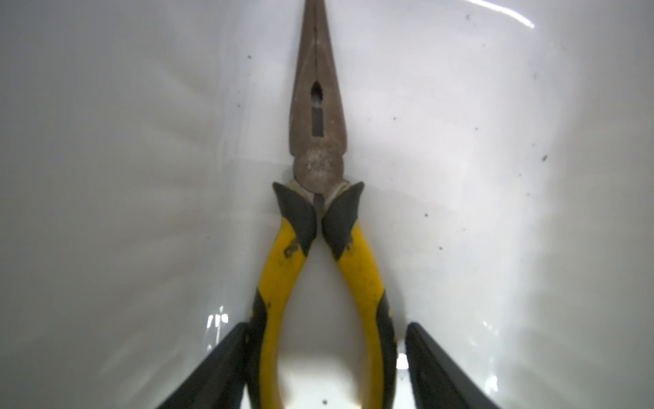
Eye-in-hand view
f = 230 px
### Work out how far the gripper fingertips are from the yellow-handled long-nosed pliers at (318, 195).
Close to 2.1 inches.

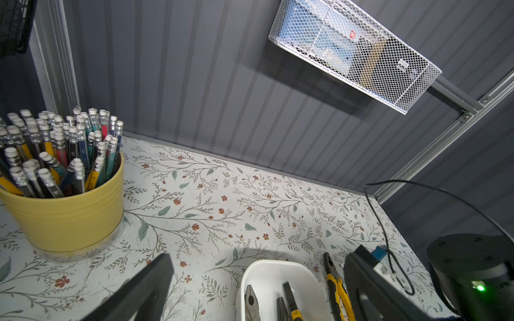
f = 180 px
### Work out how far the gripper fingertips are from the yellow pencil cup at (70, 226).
Close to 10.5 inches.

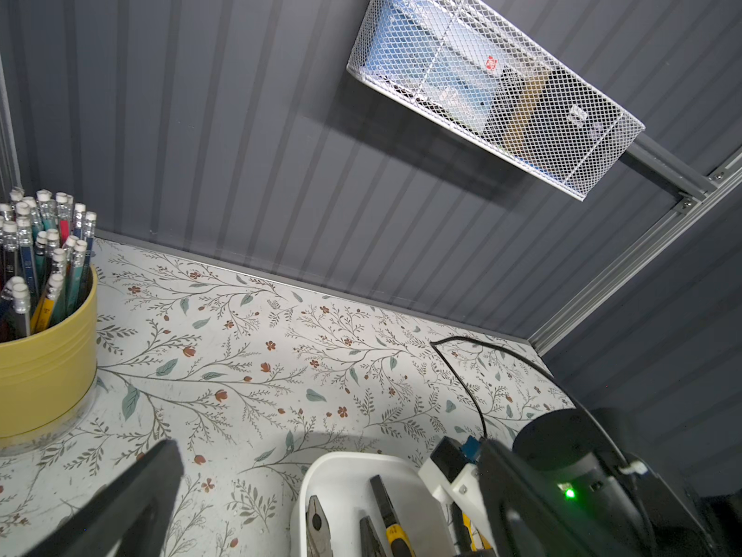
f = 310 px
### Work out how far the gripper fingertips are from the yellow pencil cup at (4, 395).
Close to 10.6 inches.

